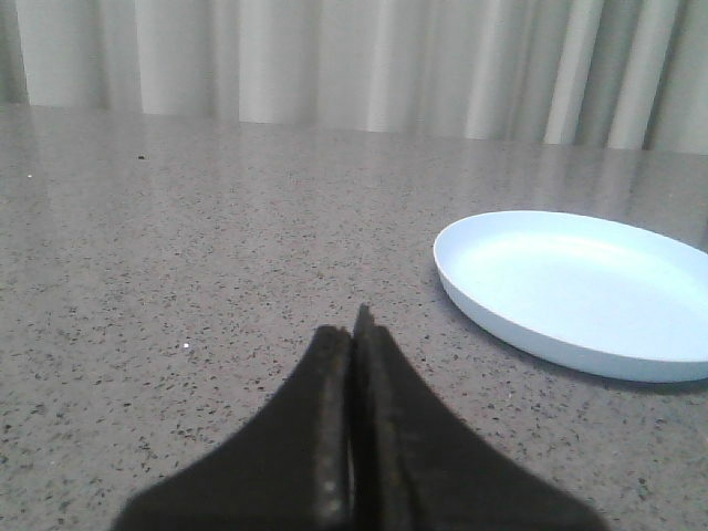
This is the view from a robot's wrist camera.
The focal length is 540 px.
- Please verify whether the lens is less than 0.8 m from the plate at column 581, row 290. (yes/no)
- Yes
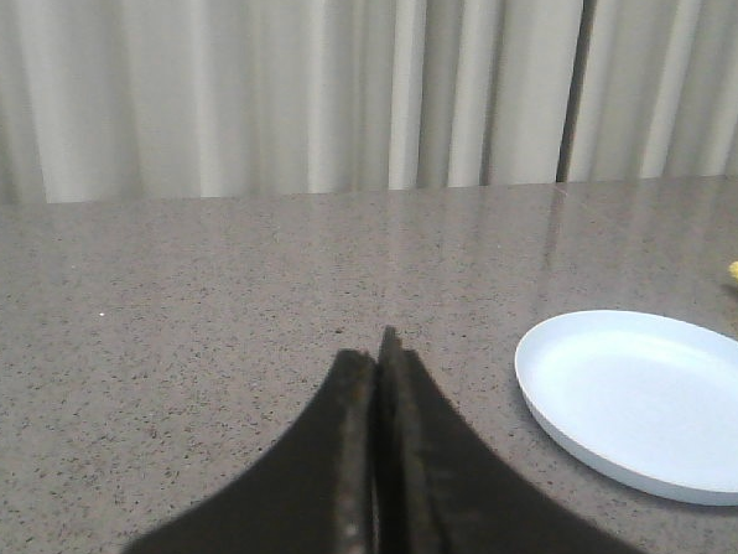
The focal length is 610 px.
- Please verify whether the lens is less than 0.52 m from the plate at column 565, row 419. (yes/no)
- Yes
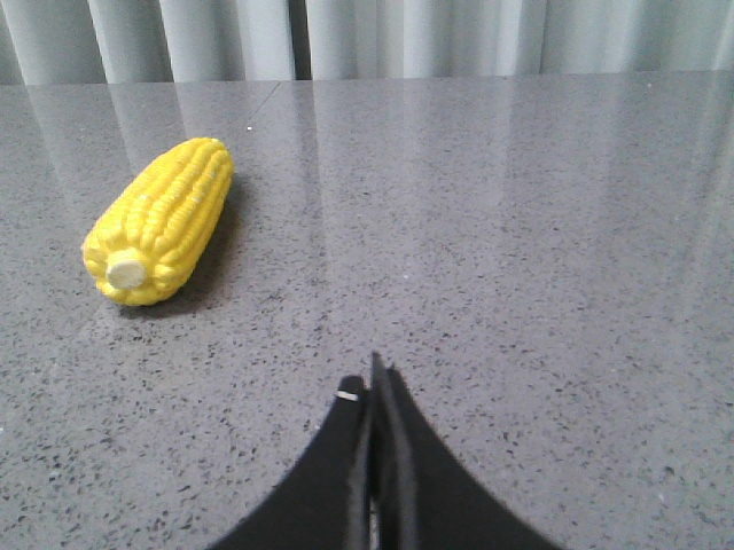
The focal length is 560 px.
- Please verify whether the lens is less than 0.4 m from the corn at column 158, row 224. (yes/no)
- Yes
